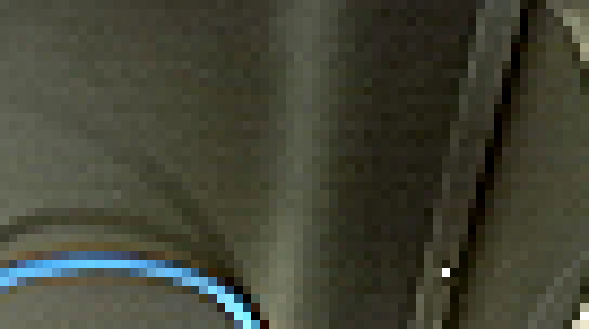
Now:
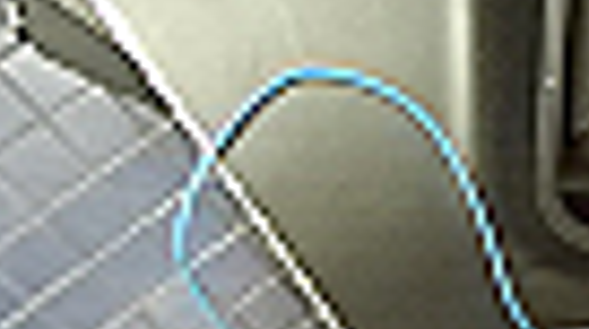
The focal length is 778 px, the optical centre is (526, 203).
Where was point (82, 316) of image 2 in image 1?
out of view
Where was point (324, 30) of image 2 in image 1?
out of view
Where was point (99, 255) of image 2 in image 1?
out of view
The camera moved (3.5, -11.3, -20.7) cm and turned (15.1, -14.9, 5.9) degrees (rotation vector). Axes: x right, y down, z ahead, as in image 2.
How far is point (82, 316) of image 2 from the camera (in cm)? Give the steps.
Match in image 1: out of view, so can't triangulate
Estimated depth ~ 65.0 cm
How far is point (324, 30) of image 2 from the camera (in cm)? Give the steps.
Match in image 1: out of view, so can't triangulate
Estimated depth ~ 35.5 cm
